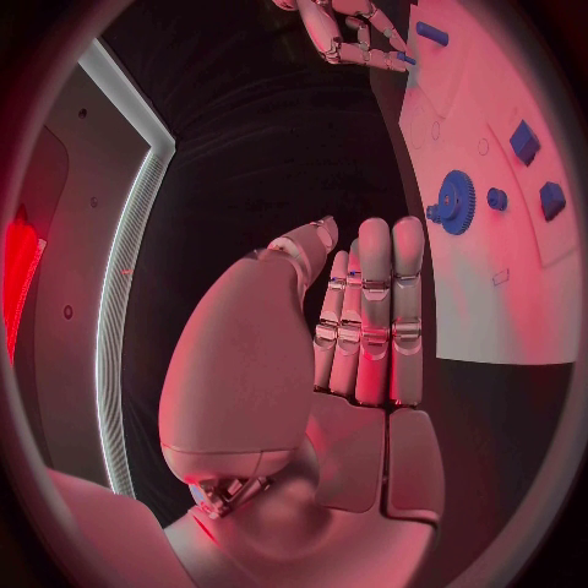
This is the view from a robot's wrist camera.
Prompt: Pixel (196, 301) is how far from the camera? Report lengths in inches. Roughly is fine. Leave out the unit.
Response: 30

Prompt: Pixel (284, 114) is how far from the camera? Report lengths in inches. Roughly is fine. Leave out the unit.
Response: 27

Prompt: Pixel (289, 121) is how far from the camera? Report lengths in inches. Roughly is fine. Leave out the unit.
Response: 27

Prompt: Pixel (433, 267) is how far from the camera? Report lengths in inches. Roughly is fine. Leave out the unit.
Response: 8

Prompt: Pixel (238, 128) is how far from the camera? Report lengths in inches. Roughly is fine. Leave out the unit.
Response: 31

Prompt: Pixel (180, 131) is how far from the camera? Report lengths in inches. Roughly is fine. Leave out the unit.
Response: 39

